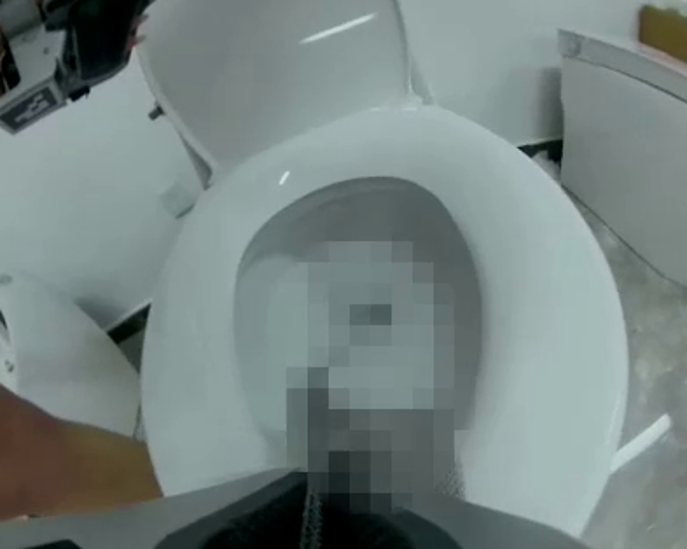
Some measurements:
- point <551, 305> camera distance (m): 0.135
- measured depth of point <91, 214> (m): 0.633
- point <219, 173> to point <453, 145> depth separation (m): 0.121
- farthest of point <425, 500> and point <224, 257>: point <224, 257>
